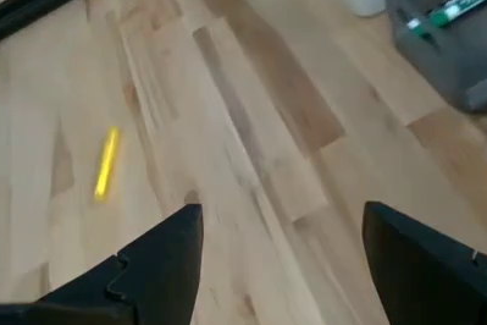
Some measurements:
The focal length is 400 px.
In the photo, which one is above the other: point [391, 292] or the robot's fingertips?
In the photo, the robot's fingertips are above point [391, 292].
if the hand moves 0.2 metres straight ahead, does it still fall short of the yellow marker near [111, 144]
yep
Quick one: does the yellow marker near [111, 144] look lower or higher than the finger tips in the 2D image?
The yellow marker near [111, 144] is higher in the 2D image.
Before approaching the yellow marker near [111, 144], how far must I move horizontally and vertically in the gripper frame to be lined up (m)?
Go 0.160 metres left and 0.088 metres down.
